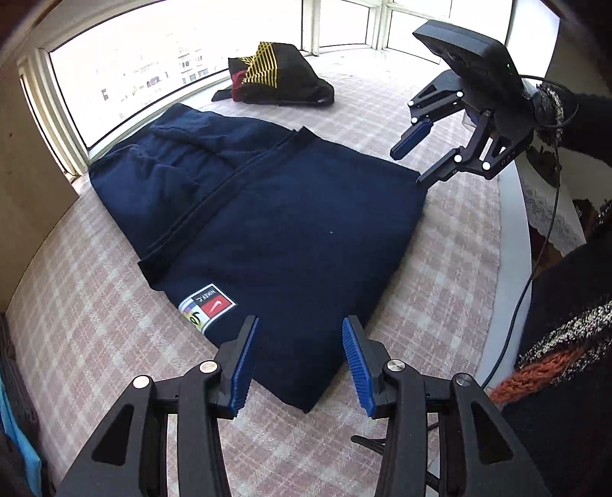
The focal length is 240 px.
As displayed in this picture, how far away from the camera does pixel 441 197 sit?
240 millimetres

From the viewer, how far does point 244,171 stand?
0.761ft

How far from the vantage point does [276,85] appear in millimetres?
341

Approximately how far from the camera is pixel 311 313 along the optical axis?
165mm

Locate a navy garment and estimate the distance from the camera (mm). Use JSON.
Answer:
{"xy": [275, 229], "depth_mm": 200}

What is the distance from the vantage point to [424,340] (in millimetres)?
161

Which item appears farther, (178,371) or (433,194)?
(433,194)

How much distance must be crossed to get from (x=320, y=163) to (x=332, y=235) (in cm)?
10.4

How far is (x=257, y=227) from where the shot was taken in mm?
200

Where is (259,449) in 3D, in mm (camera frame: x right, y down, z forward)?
(-31, 136, 123)

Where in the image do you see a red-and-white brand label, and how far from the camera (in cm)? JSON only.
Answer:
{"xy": [208, 307], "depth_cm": 16.3}

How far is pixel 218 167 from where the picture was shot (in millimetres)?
249

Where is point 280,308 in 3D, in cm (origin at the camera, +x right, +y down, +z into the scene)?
(-1.6, 3.7, 16.7)

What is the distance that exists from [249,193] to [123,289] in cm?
16.2

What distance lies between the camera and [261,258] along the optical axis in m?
0.19

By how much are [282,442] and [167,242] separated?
186 millimetres

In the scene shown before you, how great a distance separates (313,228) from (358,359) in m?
0.14

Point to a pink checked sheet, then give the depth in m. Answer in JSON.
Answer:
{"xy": [451, 275], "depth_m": 0.189}

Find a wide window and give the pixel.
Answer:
(152,49)

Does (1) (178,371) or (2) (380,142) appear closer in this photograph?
(1) (178,371)

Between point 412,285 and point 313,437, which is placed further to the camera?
point 412,285
